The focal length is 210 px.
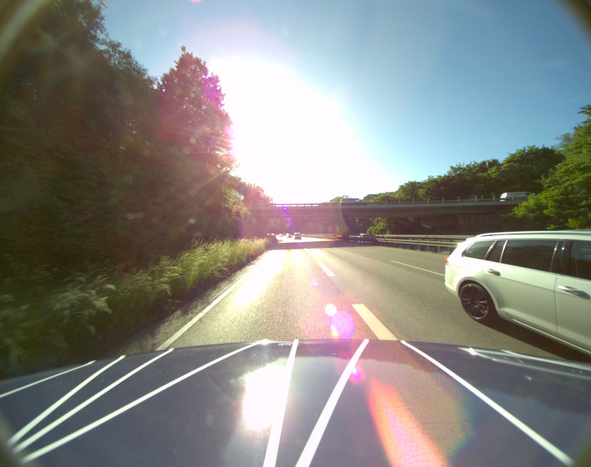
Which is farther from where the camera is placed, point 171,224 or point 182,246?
point 182,246

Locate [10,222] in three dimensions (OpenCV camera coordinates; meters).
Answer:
(-6.33, -0.30, 4.59)

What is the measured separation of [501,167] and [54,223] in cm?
6764

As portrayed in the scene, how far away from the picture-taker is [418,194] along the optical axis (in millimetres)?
50742

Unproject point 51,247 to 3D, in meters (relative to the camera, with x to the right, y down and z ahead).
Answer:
(-6.37, 0.31, 5.39)

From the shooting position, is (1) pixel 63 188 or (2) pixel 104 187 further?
(2) pixel 104 187

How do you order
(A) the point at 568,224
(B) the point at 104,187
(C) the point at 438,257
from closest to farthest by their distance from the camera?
(C) the point at 438,257
(B) the point at 104,187
(A) the point at 568,224

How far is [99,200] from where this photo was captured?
6.74m

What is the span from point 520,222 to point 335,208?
23.5 m

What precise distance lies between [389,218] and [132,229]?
55.4m

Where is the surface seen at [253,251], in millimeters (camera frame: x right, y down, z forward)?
(-2909, 1079, 14050)

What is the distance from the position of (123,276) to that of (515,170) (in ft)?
215

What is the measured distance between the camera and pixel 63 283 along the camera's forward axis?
576cm

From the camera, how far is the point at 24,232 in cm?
495

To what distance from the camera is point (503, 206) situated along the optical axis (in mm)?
31455

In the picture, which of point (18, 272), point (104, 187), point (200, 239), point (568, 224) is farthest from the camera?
point (568, 224)

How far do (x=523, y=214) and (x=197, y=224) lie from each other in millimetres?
34789

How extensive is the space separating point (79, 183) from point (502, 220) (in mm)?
41192

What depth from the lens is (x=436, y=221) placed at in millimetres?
45090

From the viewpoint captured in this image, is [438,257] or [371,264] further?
[371,264]

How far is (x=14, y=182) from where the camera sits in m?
5.12

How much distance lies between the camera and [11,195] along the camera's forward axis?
5.09m

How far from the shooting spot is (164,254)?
9.80m
